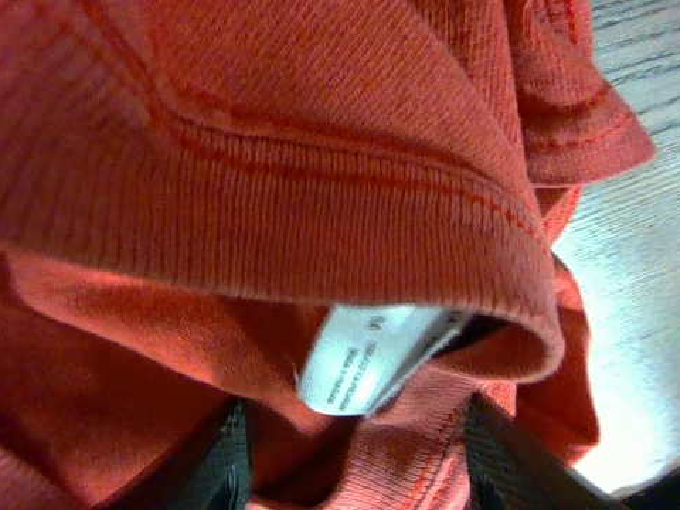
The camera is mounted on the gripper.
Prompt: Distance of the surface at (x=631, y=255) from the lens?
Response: ~0.17 m

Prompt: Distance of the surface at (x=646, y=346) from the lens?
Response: ~0.21 m

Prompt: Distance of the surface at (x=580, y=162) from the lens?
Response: ~0.11 m

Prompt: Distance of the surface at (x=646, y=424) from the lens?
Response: ~0.26 m

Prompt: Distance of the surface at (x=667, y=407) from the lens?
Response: ~0.25 m

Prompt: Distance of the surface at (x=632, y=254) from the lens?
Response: ~0.17 m

